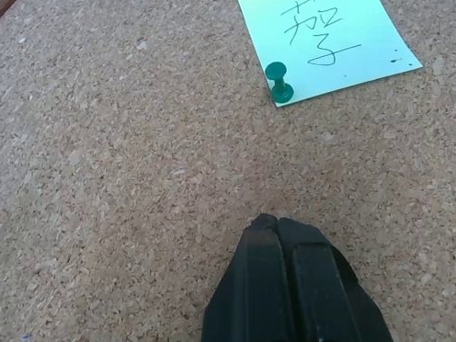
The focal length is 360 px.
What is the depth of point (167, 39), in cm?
14.4
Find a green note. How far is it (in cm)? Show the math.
Location: (328, 28)
Endpoints: (253, 43), (383, 7)
Size in pixels = sqrt((383 - 253)^2 + (43 - 7)^2) = 135 px
Physical size: about 5.1 cm
Distance from the camera = focal length * physical size / size in pixels = 360 * 5.1 / 135 = 13.6 cm
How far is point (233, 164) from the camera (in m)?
0.117
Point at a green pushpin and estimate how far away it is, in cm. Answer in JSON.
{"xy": [283, 92], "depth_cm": 12.2}
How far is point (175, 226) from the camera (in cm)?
11.1
